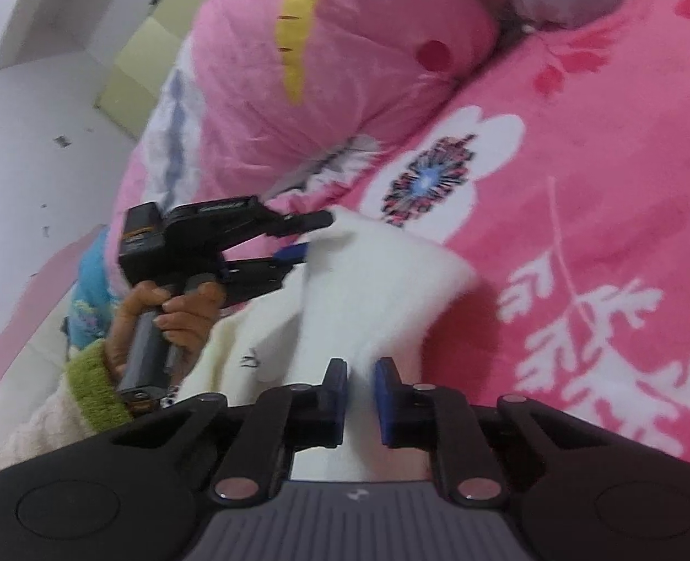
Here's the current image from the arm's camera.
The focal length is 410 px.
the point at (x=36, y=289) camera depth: 50.8 inches
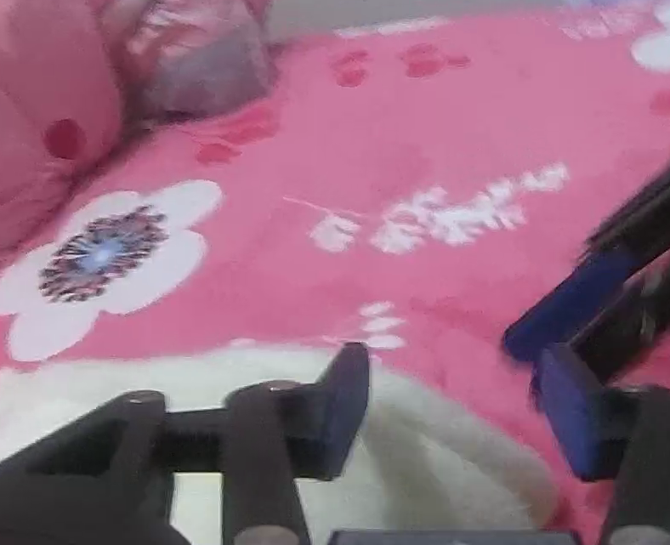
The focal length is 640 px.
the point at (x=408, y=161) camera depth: 19.0 inches
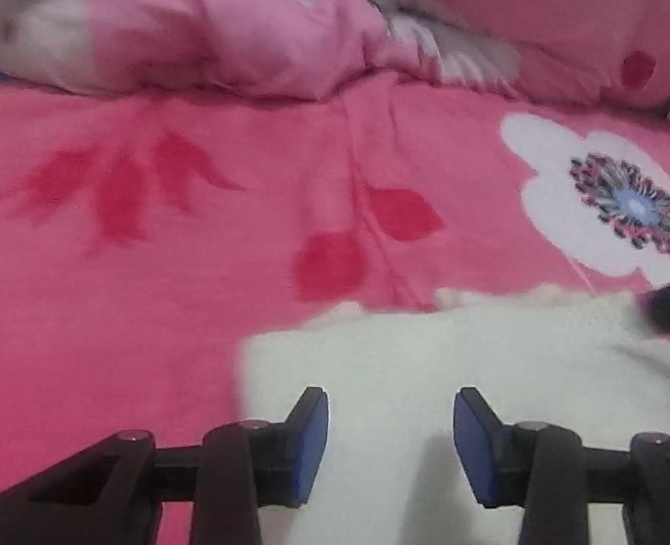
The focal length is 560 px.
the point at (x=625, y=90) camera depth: 20.4 inches
